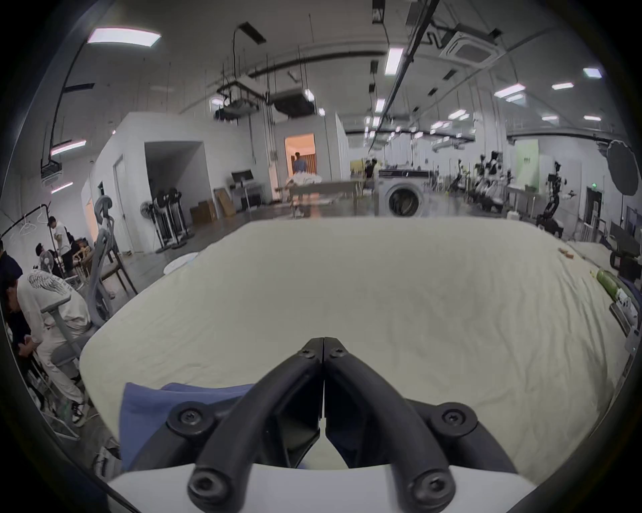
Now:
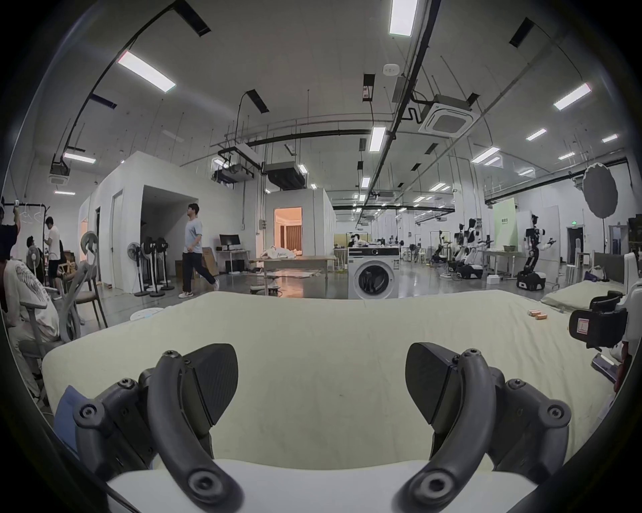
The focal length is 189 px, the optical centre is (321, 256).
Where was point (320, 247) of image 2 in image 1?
[336, 174]
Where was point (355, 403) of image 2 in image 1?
[456, 305]
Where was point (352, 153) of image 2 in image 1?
[363, 76]
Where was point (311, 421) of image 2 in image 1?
[430, 326]
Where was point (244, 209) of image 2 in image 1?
[253, 143]
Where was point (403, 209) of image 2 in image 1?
[419, 135]
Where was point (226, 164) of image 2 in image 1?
[227, 102]
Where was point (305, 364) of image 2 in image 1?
[394, 274]
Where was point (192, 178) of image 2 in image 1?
[193, 124]
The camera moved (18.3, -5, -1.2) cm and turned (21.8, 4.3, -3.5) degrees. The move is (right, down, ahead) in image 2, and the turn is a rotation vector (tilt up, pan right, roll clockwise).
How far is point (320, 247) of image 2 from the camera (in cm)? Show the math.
Match in image 1: (336, 174)
Lens distortion: small
With the camera's turn undone = (336, 174) rotated by (-21.8, -4.3, 3.5) degrees = (323, 251)
Shift in y = 251 − 247 = 4 px, too small to triangulate
Depth ≈ 698.1 cm
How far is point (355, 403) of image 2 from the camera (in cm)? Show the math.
Match in image 1: (456, 305)
Lens distortion: too large to triangulate
Depth ≈ 29.2 cm
